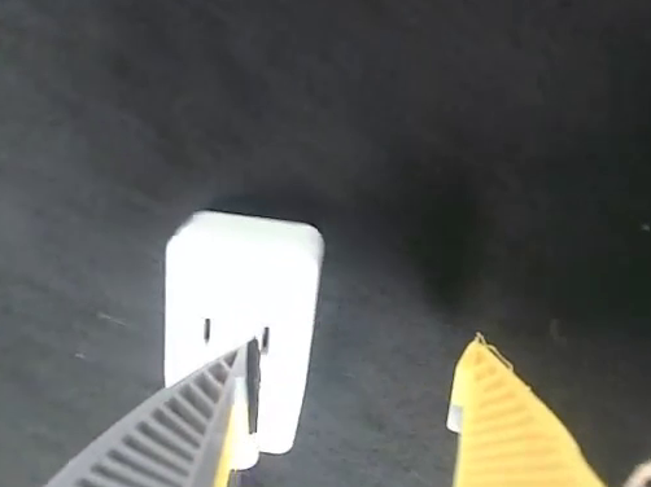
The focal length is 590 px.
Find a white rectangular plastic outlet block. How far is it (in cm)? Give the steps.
Location: (243, 273)
Opposite edges: (165, 322), (311, 341)
Size in the image = sqrt((311 - 165)**2 + (341 - 322)**2) = 147 px
Physical size ~ 3.2 cm
Distance = focal length * physical size / size in the image = 590 * 3.2 / 147 = 12.8 cm
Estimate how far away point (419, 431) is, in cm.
15.2
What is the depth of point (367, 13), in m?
0.117
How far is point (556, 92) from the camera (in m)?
0.119
